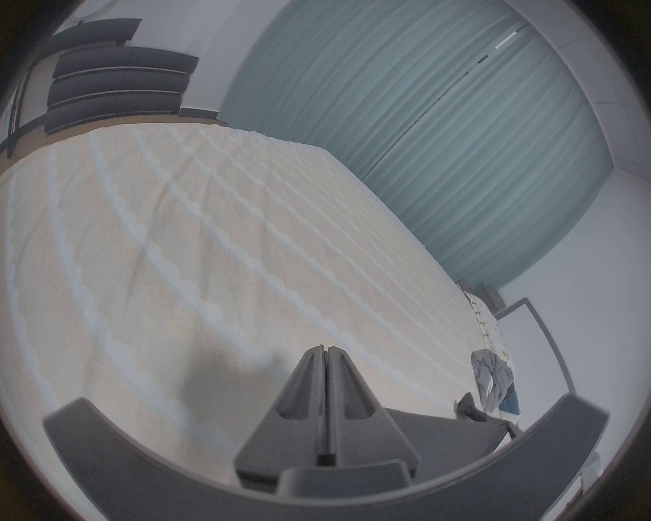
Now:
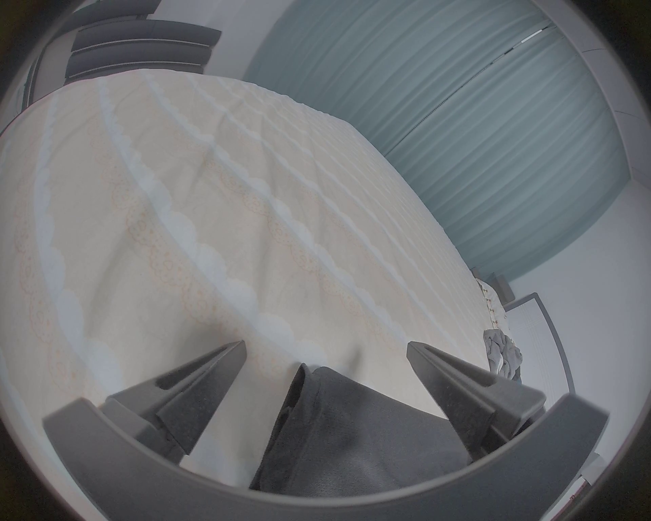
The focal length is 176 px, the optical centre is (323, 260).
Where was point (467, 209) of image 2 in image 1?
[449, 223]
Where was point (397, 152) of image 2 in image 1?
[376, 172]
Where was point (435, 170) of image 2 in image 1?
[415, 187]
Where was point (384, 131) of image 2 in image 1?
[362, 152]
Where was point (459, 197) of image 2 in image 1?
[441, 212]
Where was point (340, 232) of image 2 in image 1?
[283, 318]
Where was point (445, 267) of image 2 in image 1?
[424, 299]
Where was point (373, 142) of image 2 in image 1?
[351, 164]
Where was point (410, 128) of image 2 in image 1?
[387, 147]
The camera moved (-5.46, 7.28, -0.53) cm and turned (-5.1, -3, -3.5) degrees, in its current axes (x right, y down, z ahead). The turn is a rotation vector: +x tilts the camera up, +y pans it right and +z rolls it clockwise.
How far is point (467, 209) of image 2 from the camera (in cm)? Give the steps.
In image 1: (449, 223)
Lens distortion: too large to triangulate
Depth: about 117.7 cm
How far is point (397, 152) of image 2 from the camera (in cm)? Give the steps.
In image 1: (376, 172)
Lens distortion: too large to triangulate
Depth: about 118.3 cm
